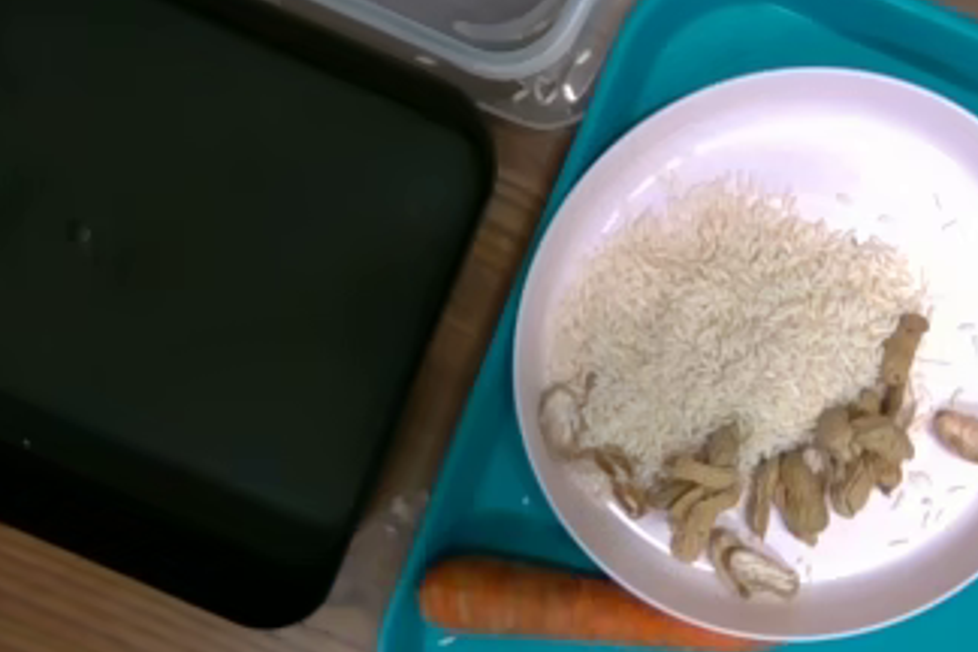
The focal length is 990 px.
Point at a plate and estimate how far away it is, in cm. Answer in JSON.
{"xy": [843, 140], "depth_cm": 31.3}
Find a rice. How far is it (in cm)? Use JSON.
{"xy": [728, 312], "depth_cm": 32.7}
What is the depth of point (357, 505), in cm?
35.0
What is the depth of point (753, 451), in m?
0.333
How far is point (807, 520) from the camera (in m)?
0.336
